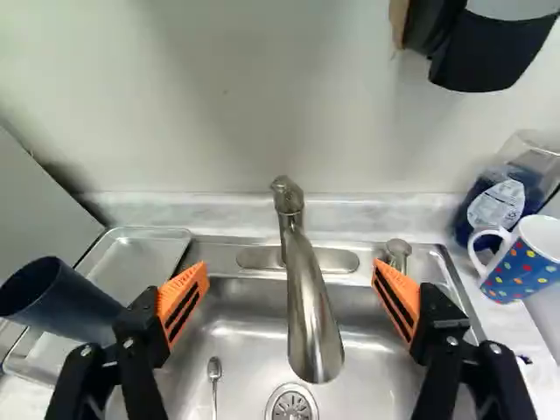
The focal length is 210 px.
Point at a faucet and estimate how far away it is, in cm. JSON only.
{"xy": [312, 332], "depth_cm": 17.8}
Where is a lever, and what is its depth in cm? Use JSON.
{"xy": [288, 197], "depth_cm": 31.0}
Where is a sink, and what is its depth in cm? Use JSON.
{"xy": [246, 328], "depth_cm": 54.1}
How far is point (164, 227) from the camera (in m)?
0.529
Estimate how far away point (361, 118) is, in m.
0.328
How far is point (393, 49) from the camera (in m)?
0.261
